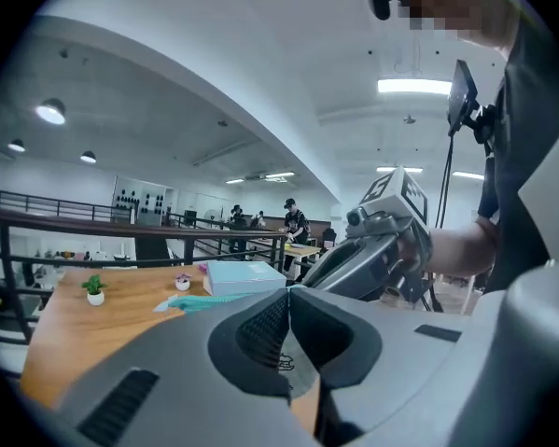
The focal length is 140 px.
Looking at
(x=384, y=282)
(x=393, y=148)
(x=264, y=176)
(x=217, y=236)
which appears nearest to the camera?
(x=384, y=282)

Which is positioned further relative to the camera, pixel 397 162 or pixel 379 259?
pixel 397 162

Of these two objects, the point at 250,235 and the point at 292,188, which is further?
the point at 292,188

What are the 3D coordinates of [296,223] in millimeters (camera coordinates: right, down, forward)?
(329, 0, 2749)

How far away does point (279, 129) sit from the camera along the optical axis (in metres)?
1.576

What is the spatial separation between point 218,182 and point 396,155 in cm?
636.3

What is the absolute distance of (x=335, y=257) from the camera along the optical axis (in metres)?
0.170

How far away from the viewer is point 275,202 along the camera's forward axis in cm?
564.6

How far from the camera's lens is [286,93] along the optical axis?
162.8cm

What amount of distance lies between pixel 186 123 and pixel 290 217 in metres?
3.454

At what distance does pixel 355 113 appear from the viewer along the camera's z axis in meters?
2.092

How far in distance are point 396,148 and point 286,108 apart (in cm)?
326.0

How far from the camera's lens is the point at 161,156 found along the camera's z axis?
3770 millimetres

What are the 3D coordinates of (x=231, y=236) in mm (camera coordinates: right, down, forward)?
(-425, 117, 1228)

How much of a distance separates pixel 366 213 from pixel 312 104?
3220 millimetres

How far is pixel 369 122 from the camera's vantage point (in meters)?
2.297

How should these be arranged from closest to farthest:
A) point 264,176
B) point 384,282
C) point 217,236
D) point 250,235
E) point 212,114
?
point 384,282, point 217,236, point 250,235, point 212,114, point 264,176

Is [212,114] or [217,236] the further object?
[212,114]

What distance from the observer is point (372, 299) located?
0.145 m

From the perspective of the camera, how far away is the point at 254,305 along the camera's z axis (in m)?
0.080

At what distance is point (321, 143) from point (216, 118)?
248.3 centimetres

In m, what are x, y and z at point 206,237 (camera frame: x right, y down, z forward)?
(-0.564, 0.110, 1.029)

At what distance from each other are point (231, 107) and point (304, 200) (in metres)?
4.432
